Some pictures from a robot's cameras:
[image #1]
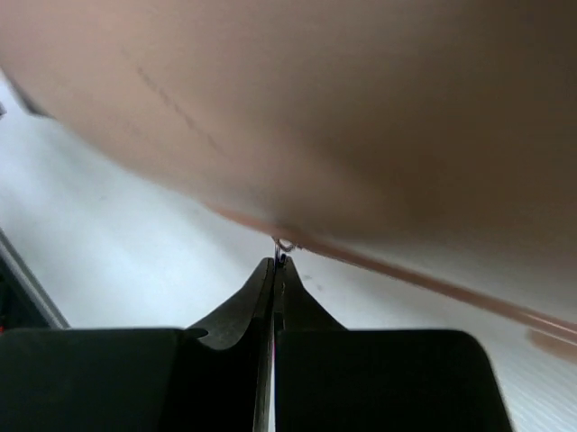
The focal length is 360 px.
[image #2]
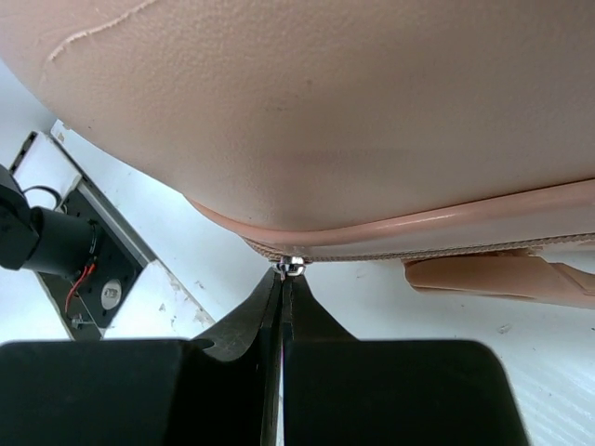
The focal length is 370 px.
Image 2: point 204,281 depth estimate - 0.308 meters
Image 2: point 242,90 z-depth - 0.062 meters
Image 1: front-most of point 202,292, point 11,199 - Point 202,292
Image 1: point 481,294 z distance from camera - 0.143 meters
